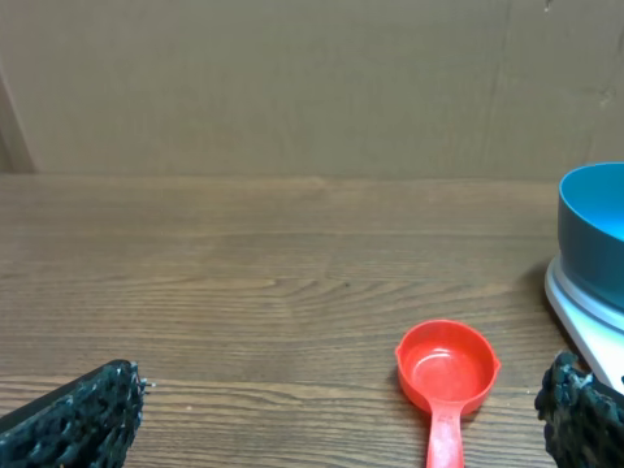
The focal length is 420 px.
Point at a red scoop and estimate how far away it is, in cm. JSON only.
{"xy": [447, 363], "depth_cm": 29.9}
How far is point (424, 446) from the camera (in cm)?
25.6
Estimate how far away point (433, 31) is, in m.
0.51
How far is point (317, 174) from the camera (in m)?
0.61
